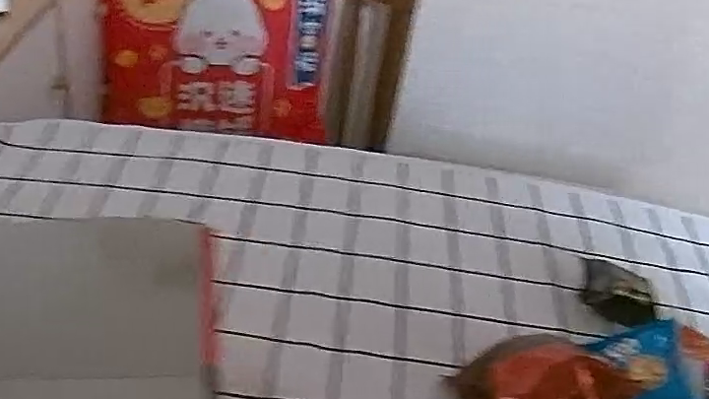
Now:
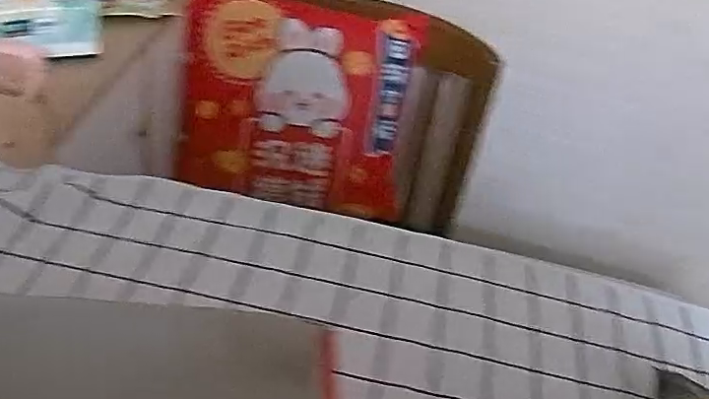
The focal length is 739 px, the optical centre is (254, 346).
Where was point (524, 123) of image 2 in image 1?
[450, 45]
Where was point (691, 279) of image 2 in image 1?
[638, 190]
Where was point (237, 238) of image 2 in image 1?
[144, 168]
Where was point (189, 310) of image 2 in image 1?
[68, 223]
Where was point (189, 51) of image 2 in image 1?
[104, 3]
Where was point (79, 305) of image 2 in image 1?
out of view
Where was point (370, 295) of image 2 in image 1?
[280, 208]
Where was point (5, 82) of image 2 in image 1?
out of view
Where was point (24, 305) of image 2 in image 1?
out of view
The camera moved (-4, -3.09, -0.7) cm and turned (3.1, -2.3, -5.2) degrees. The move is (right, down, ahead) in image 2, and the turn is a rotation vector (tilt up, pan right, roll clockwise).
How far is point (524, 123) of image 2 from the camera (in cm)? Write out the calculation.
Match in image 1: (450, 45)
Lens distortion: too large to triangulate
Depth by eye ≈ 113.2 cm
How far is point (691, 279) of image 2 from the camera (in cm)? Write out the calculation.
Match in image 1: (638, 190)
Lens distortion: too large to triangulate
Depth by eye ≈ 124.2 cm
